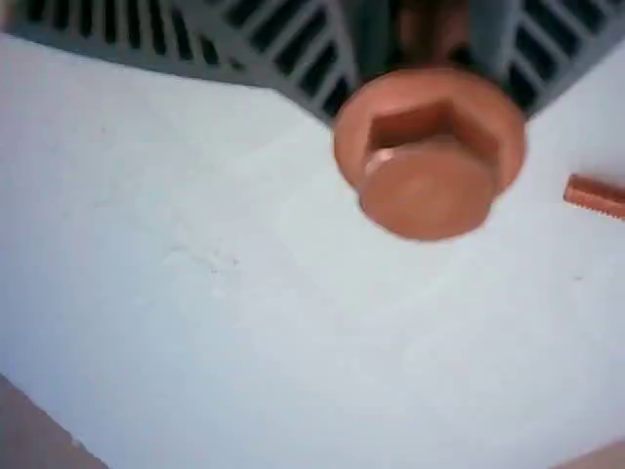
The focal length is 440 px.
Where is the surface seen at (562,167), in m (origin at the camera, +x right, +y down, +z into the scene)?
(0.120, -0.028, 0.205)

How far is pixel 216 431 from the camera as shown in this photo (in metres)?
0.208

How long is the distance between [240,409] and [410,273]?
0.379 ft

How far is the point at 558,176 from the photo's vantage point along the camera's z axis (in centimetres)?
20.8

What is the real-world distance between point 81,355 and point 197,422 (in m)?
0.063

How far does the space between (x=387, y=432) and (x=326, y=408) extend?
0.110ft

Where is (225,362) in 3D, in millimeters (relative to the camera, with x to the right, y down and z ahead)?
(-39, 67, 224)

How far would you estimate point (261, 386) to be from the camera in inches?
8.75

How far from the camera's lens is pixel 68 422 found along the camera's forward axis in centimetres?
19.5

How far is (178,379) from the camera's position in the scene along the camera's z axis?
21.5 centimetres

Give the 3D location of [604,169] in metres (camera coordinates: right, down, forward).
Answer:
(0.135, -0.027, 0.199)

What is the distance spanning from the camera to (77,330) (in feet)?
0.700

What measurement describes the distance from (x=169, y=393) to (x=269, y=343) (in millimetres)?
54

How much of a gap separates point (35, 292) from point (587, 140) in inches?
10.45

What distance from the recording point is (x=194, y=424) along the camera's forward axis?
0.680 ft

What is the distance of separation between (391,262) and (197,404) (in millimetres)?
125

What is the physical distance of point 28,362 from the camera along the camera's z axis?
0.202m

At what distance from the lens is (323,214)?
255 mm
